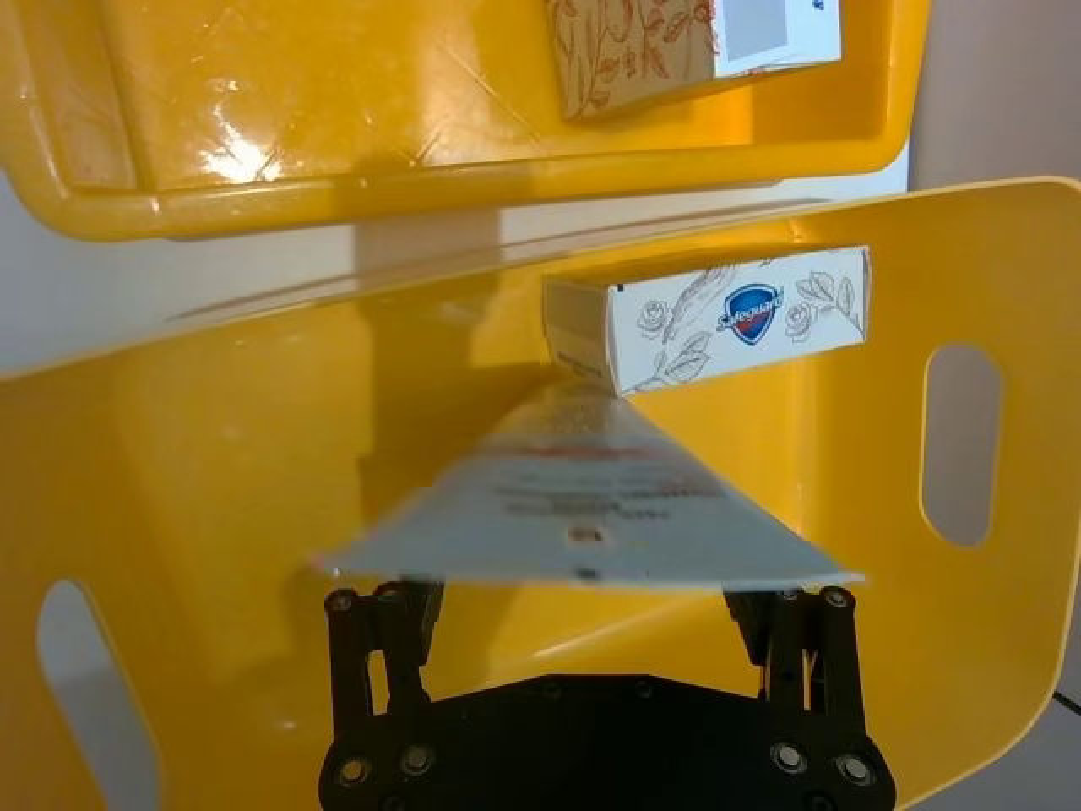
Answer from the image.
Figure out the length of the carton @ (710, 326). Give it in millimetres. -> 109
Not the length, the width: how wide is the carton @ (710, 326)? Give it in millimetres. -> 33
